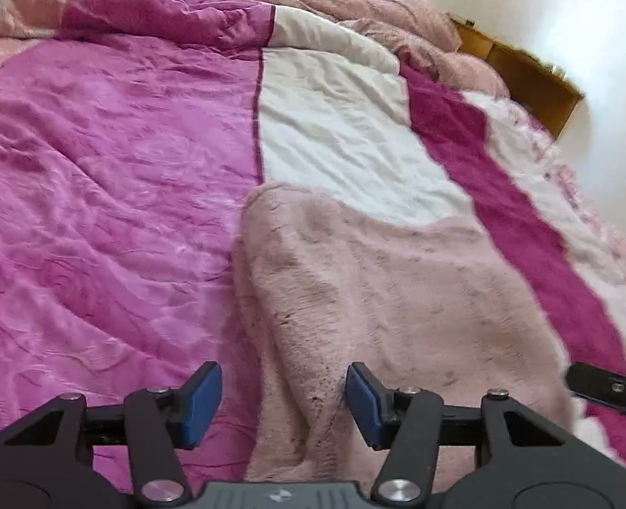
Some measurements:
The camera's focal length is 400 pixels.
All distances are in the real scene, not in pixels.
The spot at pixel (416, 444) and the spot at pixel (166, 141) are 38.2 centimetres apart.
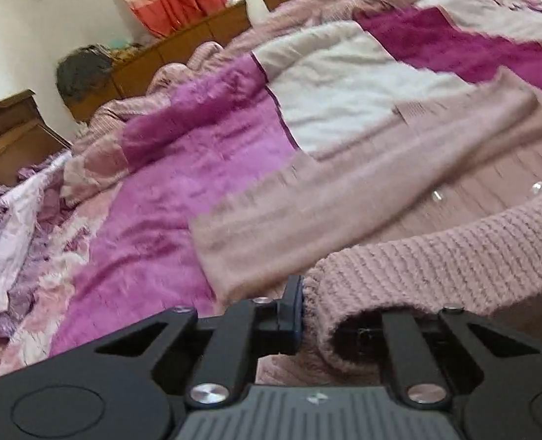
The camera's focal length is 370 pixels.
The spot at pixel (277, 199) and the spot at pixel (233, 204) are 6.6 centimetres apart.
